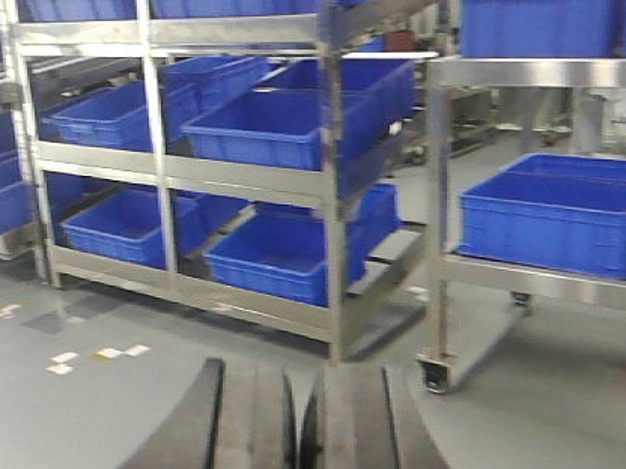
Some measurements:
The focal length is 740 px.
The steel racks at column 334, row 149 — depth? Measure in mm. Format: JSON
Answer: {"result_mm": 1886}
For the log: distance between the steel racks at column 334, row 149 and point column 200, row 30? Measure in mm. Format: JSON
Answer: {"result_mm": 508}
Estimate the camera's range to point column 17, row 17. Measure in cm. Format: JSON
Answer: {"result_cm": 238.8}
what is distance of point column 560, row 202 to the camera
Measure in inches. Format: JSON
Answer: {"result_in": 82.3}
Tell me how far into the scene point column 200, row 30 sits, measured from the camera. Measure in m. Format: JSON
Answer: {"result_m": 2.015}
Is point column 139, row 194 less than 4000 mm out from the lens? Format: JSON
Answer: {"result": true}
